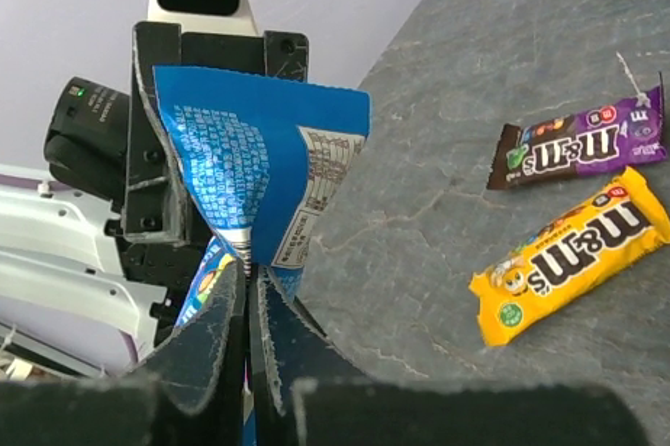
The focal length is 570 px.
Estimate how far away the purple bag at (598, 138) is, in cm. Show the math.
Real span ≈ 12.2 cm
Edges: (492, 170), (662, 119)
Span in pixels = √((662 - 492)² + (170 - 119)²) = 177 px
Depth = focal length × real span / span in pixels = 570 × 12.2 / 177 = 39.3 cm
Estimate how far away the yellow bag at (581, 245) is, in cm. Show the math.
Real span ≈ 12.6 cm
Edges: (479, 308), (657, 199)
Span in pixels = √((657 - 479)² + (308 - 199)²) = 209 px
Depth = focal length × real span / span in pixels = 570 × 12.6 / 209 = 34.4 cm
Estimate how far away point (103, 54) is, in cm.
71.4
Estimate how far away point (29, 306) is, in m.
0.79
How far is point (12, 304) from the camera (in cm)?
77.9
